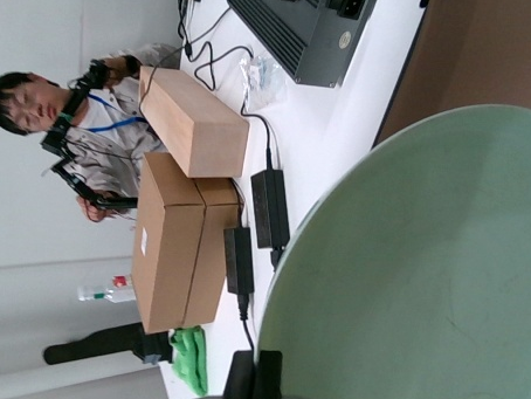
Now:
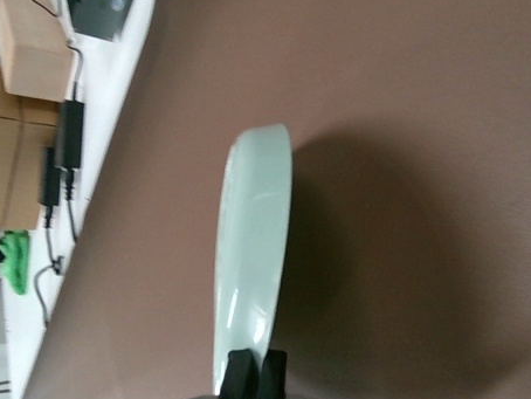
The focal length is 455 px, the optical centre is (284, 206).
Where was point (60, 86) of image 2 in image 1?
[237, 159]
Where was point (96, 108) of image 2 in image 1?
[307, 171]
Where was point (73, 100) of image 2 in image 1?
[269, 168]
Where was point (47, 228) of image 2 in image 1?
[243, 320]
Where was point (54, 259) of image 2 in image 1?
hidden
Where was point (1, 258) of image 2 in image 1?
[167, 355]
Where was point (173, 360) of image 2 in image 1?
out of view
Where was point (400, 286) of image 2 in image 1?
out of view
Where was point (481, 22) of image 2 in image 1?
out of view
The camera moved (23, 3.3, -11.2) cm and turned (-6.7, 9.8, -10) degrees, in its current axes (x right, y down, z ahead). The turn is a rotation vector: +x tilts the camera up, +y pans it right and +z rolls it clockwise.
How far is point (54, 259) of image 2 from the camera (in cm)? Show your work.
Match in image 1: hidden, so can't triangulate
Estimated depth ≈ 81.4 cm
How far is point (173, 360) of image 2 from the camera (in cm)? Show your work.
Match in image 1: out of view, so can't triangulate
Estimated depth ≈ 41.5 cm
